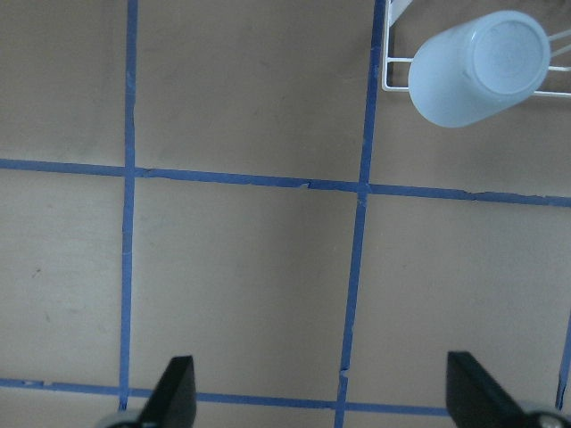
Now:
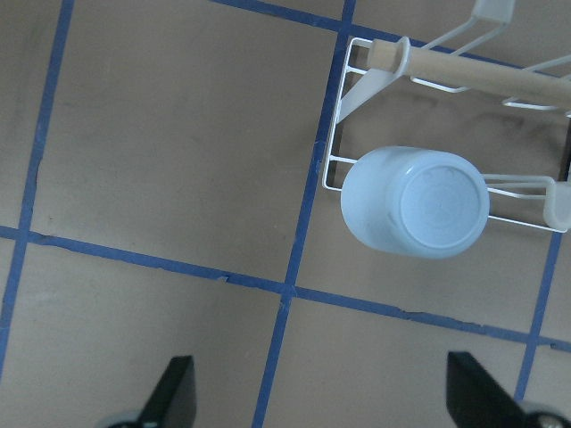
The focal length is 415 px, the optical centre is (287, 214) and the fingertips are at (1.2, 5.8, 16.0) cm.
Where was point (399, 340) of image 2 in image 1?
[468, 219]
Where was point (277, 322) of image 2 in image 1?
[356, 218]
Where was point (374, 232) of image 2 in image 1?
[446, 100]
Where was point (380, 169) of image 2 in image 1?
[446, 43]
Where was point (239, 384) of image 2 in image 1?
[331, 276]
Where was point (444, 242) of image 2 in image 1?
[514, 88]
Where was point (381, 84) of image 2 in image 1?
out of view
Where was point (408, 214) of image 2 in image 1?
[481, 68]
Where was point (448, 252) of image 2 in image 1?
[518, 97]
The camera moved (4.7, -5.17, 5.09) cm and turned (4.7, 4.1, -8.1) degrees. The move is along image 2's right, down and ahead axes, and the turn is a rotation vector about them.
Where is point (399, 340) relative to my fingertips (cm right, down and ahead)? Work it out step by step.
In image 1: (468, 219)
Lens distortion: small
Without the rotation = (468, 219) rotated by (-4.7, -4.1, 8.1) degrees = (430, 275)
Shift in y = 275 − 340 = -65 px
Pixels from centre = 275 − 214 = 61 px
Depth = (focal length × move down − pixels from centre × move ahead) / shift = (415 × (-5.17) − 61 × 5.09) / (-65) = (-2145.55 − 310.49) / (-65) = -2456.04 / (-65) = 37.8 cm
Right of the camera = (x − centre x) × depth / focal length = (399 − 287) × 37.8 / 415 = 10.2 cm
Down from the camera = (y − centre y) × depth / focal length = (340 − 214) × 37.8 / 415 = 11.5 cm
From the fingertips = (right, down, depth) − fingertips = (10.2, 11.5, 37.8) − (1.2, 5.8, 16.0) = (9.0, 5.7, 21.8) cm
Would the fingertips close on that exact spot? no
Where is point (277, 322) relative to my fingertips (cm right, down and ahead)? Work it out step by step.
In image 1: (356, 218)
Lens distortion: small
Without the rotation = (356, 218) rotated by (-4.7, -4.1, 8.1) degrees = (322, 259)
Shift in y = 259 − 322 = -63 px
Pixels from centre = 259 − 214 = 45 px
Depth = (focal length × move down − pixels from centre × move ahead) / shift = (415 × (-5.17) − 45 × 5.09) / (-63) = (-2145.55 − 229.05) / (-63) = -2374.6 / (-63) = 37.7 cm
Right of the camera = (x − centre x) × depth / focal length = (277 − 287) × 37.7 / 415 = -0.9 cm
Down from the camera = (y − centre y) × depth / focal length = (322 − 214) × 37.7 / 415 = 9.8 cm
From the fingertips = (right, down, depth) − fingertips = (-0.9, 9.8, 37.7) − (1.2, 5.8, 16.0) = (-2.1, 4.0, 21.7) cm
Would the fingertips close on that exact spot? no
